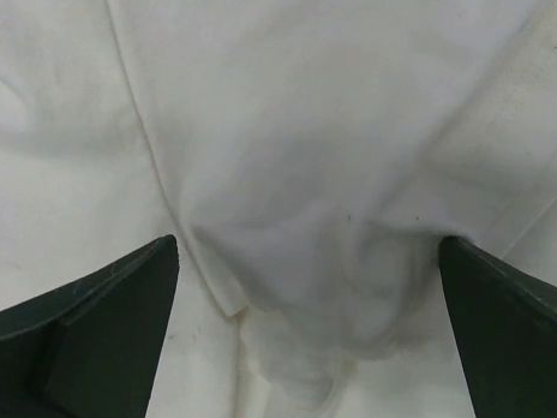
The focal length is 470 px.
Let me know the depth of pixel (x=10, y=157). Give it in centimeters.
Around 18.2 cm.

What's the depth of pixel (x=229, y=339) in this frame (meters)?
I'd say 0.184 m.

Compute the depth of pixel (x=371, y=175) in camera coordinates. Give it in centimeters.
Close to 14.3 cm.

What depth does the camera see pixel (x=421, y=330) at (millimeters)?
Pixel (x=421, y=330) sits about 165 mm away.

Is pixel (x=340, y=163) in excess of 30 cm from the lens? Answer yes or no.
no

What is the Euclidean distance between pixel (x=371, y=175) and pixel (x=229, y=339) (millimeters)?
approx 86 mm

